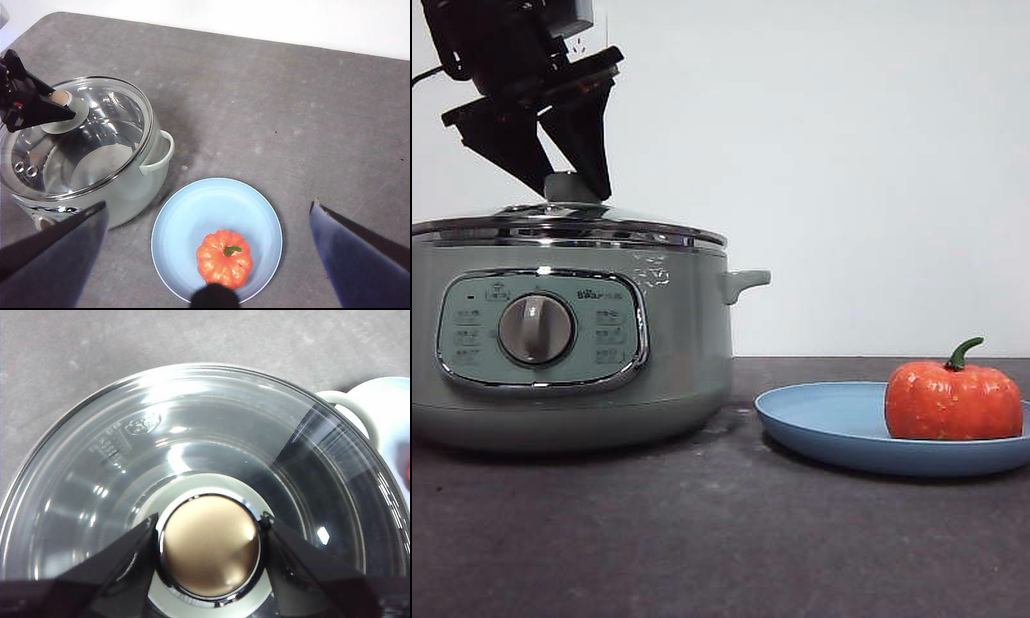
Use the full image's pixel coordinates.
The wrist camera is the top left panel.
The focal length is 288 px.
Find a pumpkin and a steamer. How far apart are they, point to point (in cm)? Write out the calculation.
Pumpkin: at (225, 258), depth ~ 39.0 cm
Steamer: at (138, 186), depth ~ 42.7 cm
Offset across the image ~ 15.6 cm
Depth offset = 42.7 - 39.0 = 3.7 cm
Straight-line distance = sqrt(offset across the image**2 + depth offset**2) = sqrt(15.6**2 + 3.7**2) = 16.0 cm
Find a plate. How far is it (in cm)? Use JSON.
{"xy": [193, 218], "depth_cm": 48.0}
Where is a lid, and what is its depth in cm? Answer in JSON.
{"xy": [109, 147], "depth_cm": 54.4}
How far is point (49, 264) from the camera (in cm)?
8.7
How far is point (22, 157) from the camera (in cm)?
45.0
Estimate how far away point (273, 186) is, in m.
0.508
